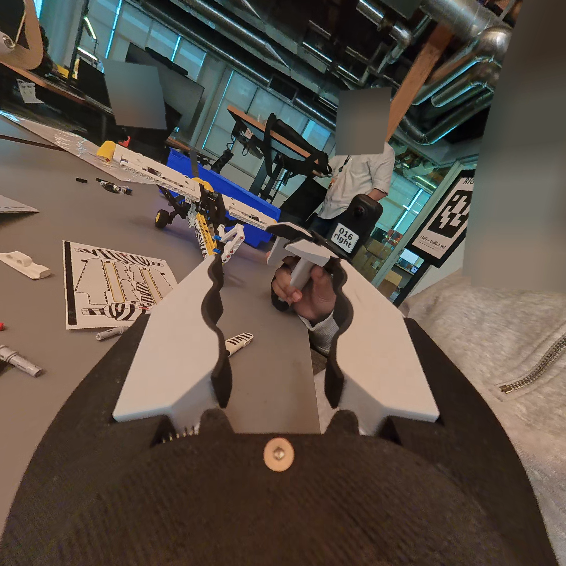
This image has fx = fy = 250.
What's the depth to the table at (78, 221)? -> The table at (78, 221) sits about 315 millimeters away.
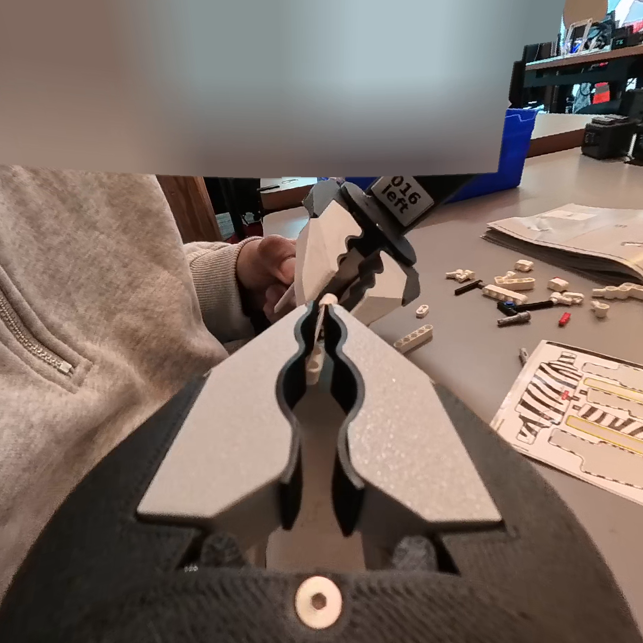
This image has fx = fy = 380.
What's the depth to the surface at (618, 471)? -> The surface at (618, 471) sits about 182 millimeters away.
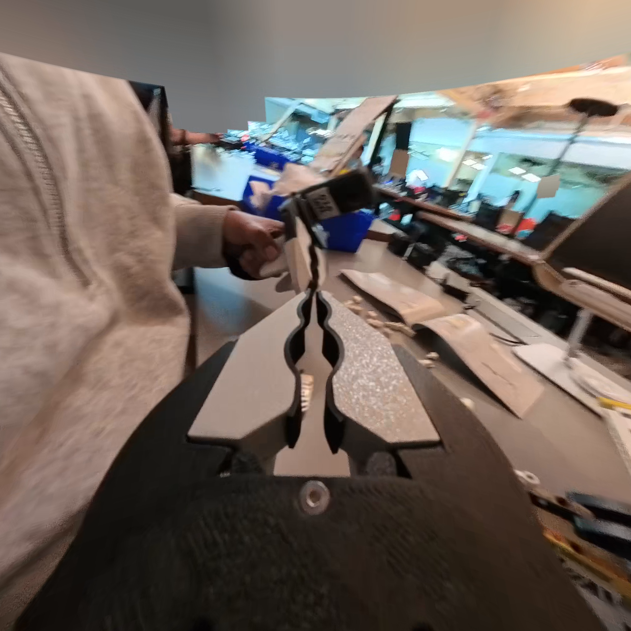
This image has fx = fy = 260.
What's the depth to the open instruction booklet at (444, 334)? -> The open instruction booklet at (444, 334) sits about 387 millimeters away.
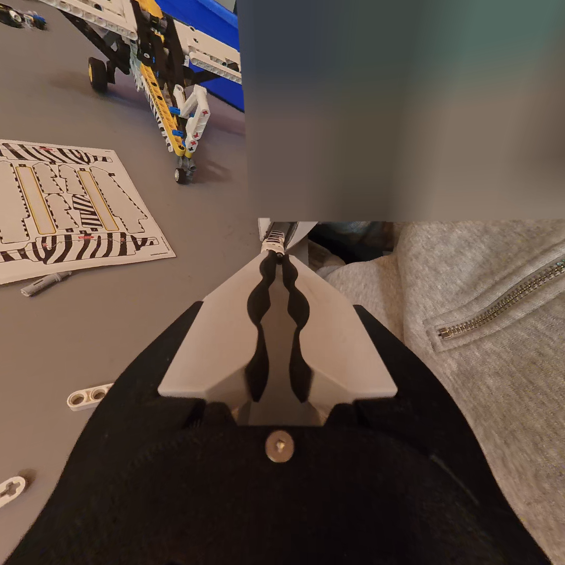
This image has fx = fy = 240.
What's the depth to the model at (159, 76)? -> The model at (159, 76) sits about 229 millimeters away.
